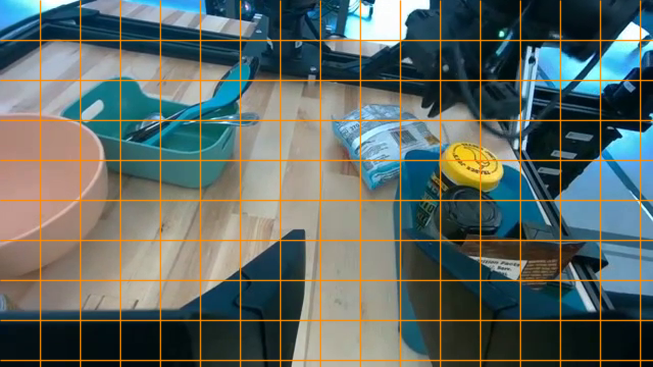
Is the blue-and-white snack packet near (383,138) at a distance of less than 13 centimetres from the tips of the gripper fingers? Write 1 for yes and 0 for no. 0
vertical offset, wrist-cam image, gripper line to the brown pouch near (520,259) 6.1 centimetres down
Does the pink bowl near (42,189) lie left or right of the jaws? left
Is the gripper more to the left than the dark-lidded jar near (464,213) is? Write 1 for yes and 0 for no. 1
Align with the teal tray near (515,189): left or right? right
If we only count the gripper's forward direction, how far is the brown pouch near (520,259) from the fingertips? 8.8 centimetres
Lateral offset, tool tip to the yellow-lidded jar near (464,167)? 9.5 centimetres to the right
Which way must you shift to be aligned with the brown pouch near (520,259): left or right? right
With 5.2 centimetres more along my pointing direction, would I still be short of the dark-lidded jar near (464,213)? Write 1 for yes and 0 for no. 1
